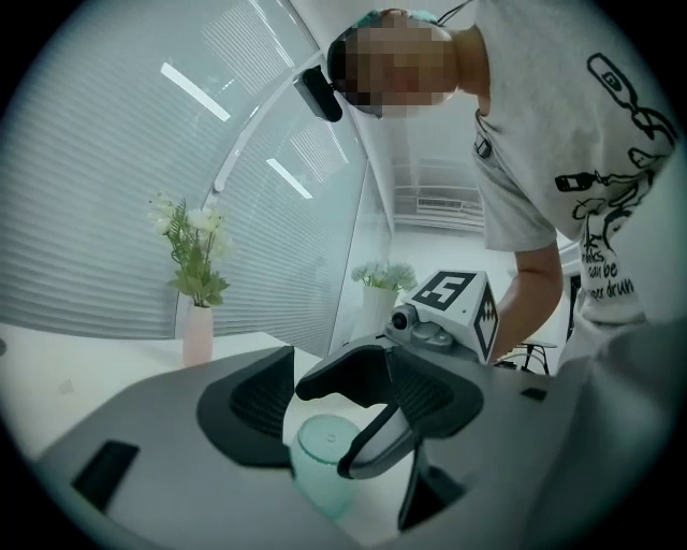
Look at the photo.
Prompt: Which one is more distant from the lens: the spot at 426,227 or the spot at 420,206?
1) the spot at 426,227
2) the spot at 420,206
Response: 1) the spot at 426,227

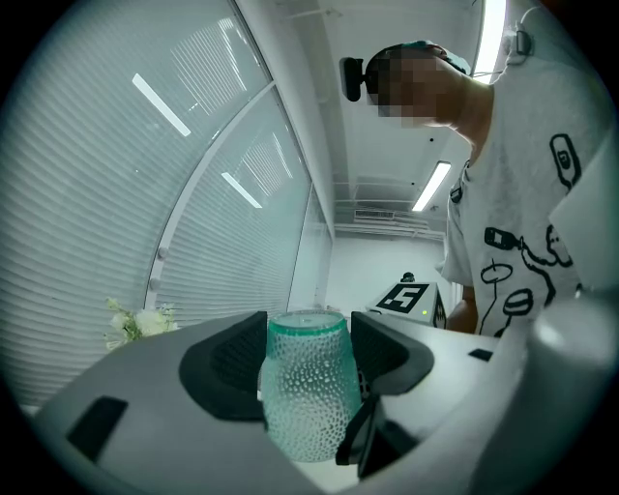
Prompt: Which one is more distant from the lens: the spot at 375,131 or the spot at 346,279?
1) the spot at 346,279
2) the spot at 375,131
Response: 1) the spot at 346,279

